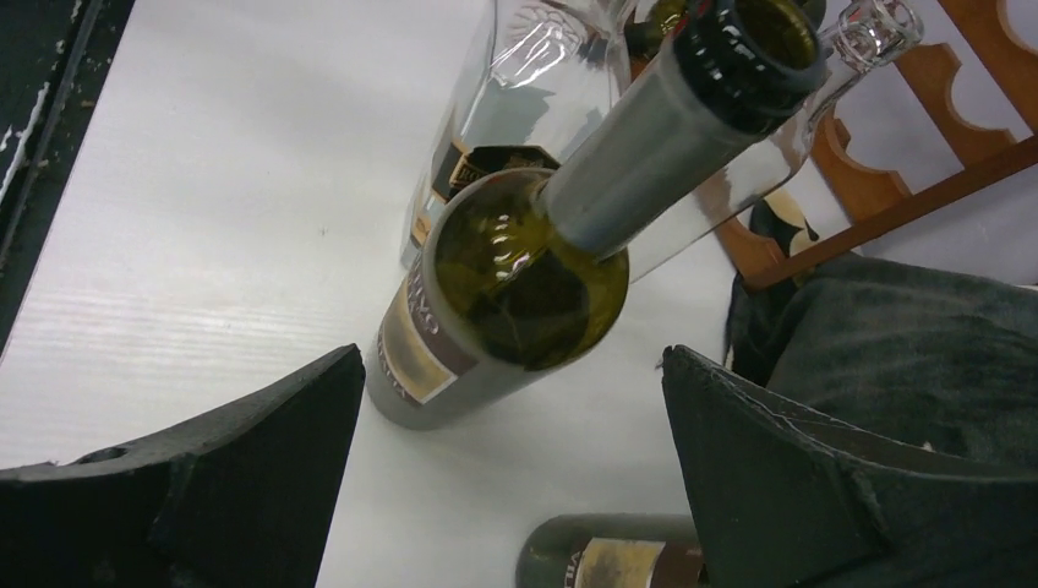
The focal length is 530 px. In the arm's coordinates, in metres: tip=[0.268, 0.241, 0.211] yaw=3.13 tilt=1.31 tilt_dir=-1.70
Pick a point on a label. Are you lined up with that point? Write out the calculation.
Label: at (422, 360)
Going straight down, the gripper lands at: (380, 442)
Gap right in the image ~ -0.009 m (measured parallel to the ground, though from here the point appears right of the landing spot)
Gap up in the image ~ 0.016 m
Image right, in the arm's axes = (cos(yaw), sin(yaw)) = (cos(3.13), sin(3.13)) = (-1.000, 0.012)
Image up, in the arm's axes = (-sin(yaw), cos(yaw)) = (-0.012, -1.000)
Move = gap right * image right + gap up * image up = -0.009 * (-1.000, 0.012) + 0.016 * (-0.012, -1.000) = (0.009, -0.016) m
Goal = tip + move = (0.268, 0.241) + (0.009, -0.016) = (0.277, 0.225) m
Distance to move = sqrt(0.009**2 + (-0.016)**2) = 0.018 m
Lined up (within 0.02 m)? 0.018 < 0.02, so yes
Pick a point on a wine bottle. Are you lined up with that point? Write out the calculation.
Wine bottle: at (506, 305)
Going straight down, the gripper lands at: (380, 442)
Gap right in the image ~ 0.002 m
Gap up in the image ~ 0.019 m
Image right, in the arm's axes = (cos(yaw), sin(yaw)) = (cos(3.13), sin(3.13)) = (-1.000, 0.012)
Image up, in the arm's axes = (-sin(yaw), cos(yaw)) = (-0.012, -1.000)
Move = gap right * image right + gap up * image up = 0.002 * (-1.000, 0.012) + 0.019 * (-0.012, -1.000) = (-0.002, -0.019) m
Goal = tip + move = (0.268, 0.241) + (-0.002, -0.019) = (0.266, 0.222) m
Distance to move = sqrt((-0.002)**2 + (-0.019)**2) = 0.019 m
Lined up (within 0.02 m)? 0.019 < 0.02, so yes
